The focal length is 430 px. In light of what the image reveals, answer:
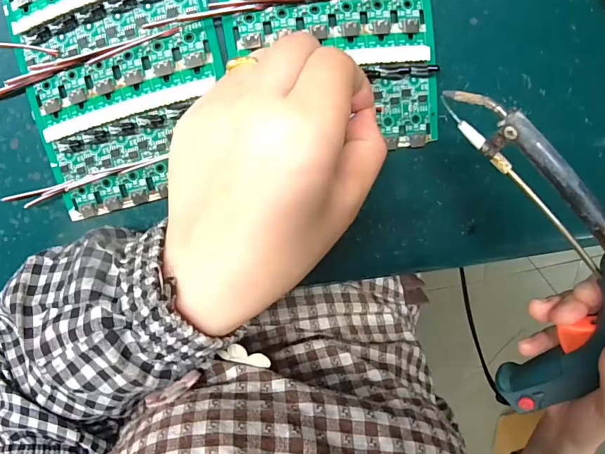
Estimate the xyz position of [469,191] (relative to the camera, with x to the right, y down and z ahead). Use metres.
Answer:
(0.103, -0.023, 0.252)

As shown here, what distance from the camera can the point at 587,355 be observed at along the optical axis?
199 mm

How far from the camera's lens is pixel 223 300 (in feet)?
0.560

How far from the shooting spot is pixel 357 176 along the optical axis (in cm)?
18.7

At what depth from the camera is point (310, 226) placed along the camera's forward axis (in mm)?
166

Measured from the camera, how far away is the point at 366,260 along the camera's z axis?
0.879ft

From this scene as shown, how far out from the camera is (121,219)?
0.232m

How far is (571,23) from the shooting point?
0.683ft

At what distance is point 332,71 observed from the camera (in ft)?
0.532

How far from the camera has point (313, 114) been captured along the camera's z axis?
0.149 metres

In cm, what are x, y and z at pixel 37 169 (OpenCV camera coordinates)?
(-14.9, -3.6, 21.2)

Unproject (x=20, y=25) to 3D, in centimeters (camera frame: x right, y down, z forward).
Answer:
(-13.9, -10.8, 16.8)
